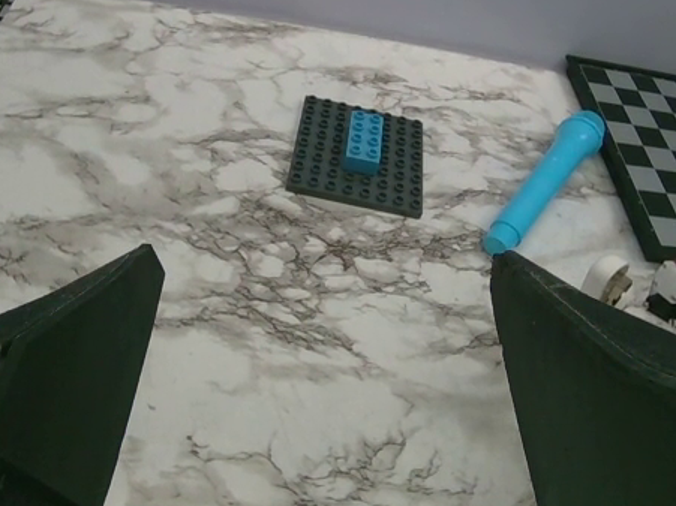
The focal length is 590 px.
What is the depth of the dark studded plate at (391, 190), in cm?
57.6
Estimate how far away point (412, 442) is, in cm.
41.2
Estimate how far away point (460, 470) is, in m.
0.406
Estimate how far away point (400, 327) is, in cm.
47.0
